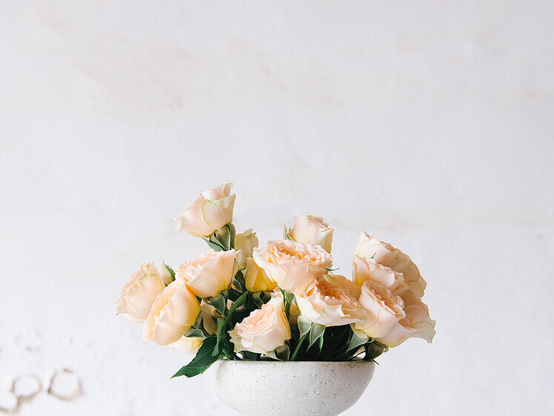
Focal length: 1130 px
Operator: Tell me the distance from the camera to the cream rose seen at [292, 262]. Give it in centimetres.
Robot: 111.2
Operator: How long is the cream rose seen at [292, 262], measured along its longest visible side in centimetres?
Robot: 7.6
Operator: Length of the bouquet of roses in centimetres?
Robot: 31.3
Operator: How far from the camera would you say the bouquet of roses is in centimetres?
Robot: 119.2
